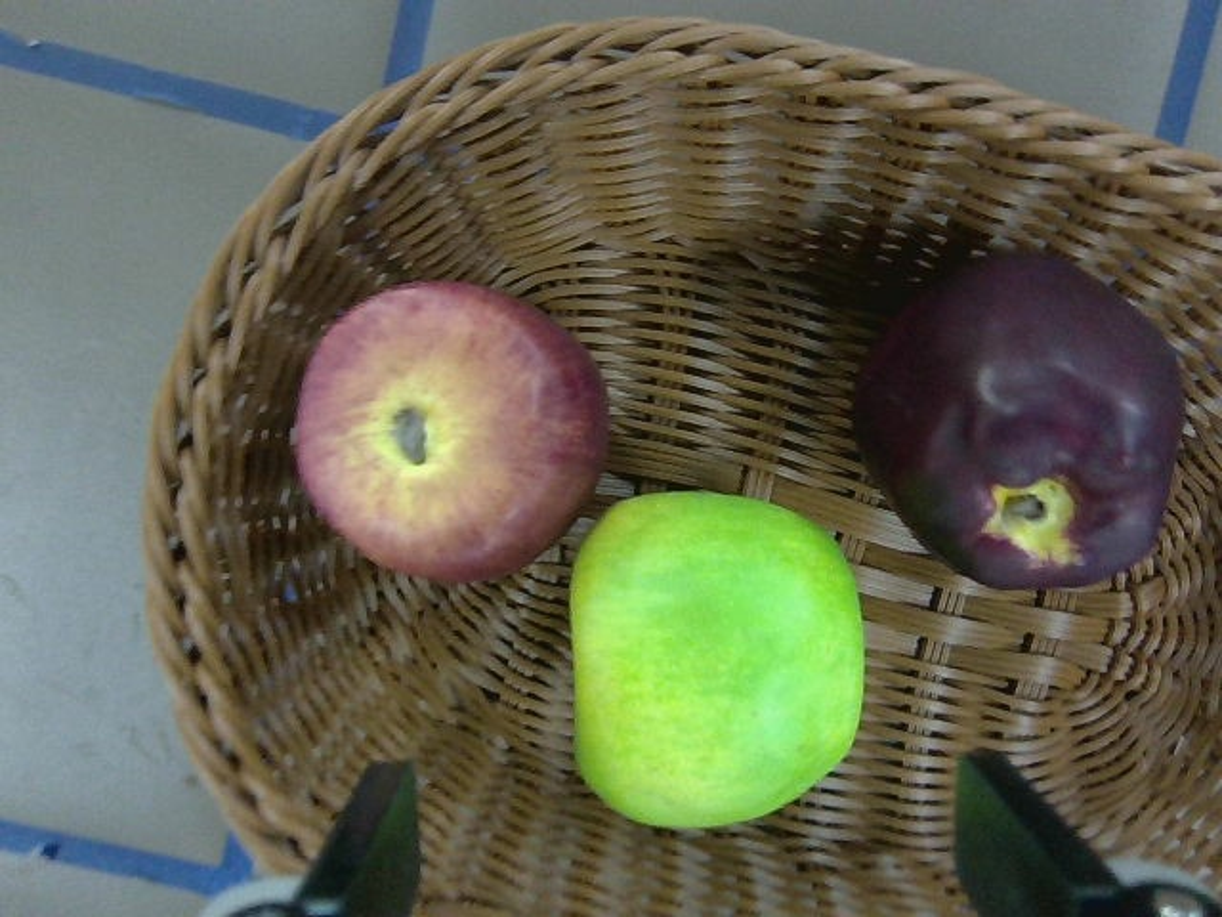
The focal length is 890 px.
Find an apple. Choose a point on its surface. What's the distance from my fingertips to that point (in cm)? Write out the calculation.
Where the fingertips would meet: pixel (681, 780), depth ~ 16.0 cm
Apple: pixel (451, 447), depth ~ 19.3 cm
Ahead = object depth - fingertip depth = 19.3 - 16.0 = 3.3 cm
Right of the fingertips ~ -4.8 cm
Down from the fingertips ~ -6.1 cm
Straight-line distance = sqrt(ahead**2 + right**2 + down**2) = sqrt(3.3**2 + (-4.8)**2 + (-6.1)**2) = 8.4 cm
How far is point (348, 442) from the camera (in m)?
0.195
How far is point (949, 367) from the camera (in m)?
0.199
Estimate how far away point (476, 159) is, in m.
0.216
